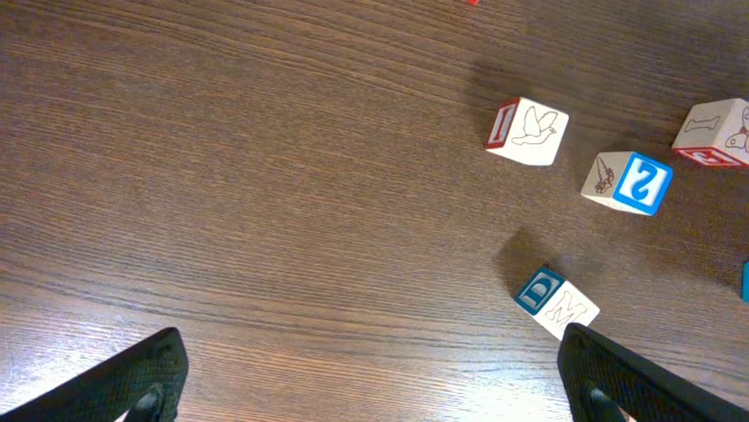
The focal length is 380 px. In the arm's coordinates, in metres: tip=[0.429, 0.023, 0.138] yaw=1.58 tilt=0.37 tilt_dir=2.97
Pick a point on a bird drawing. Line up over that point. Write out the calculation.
Bird drawing: pixel (536, 127)
Going straight down, the gripper lands at: (357, 243)
Error right in the image ≈ 0.098 m
Error up in the image ≈ 0.070 m
Image right, in the arm's axes = (cos(yaw), sin(yaw)) = (cos(1.58), sin(1.58)) = (-0.009, 1.000)
Image up, in the arm's axes = (-sin(yaw), cos(yaw)) = (-1.000, -0.009)
Move = error right × image right + error up × image up = 0.098 × (-0.009, 1.000) + 0.070 × (-1.000, -0.009) = (-0.071, 0.097) m
Target = tip + move = (0.429, 0.023) + (-0.071, 0.097) = (0.358, 0.120) m
Distance to move = √((-0.071)² + 0.097²) = 0.120 m
Lined up already (within 0.02 m)? 0.120 ≥ 0.02, so no
